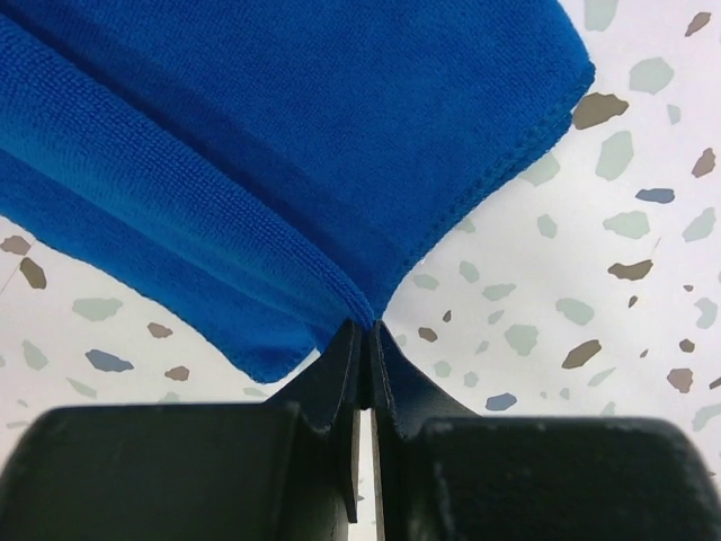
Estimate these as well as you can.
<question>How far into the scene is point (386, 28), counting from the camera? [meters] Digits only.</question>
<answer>0.13</answer>
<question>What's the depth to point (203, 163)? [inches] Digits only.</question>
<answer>5</answer>
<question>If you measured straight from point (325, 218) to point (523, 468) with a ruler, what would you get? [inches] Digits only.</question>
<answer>5</answer>
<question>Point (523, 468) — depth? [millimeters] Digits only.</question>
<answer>31</answer>
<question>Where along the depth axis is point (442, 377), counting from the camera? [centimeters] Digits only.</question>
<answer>21</answer>
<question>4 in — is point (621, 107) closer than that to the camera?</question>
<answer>No.</answer>
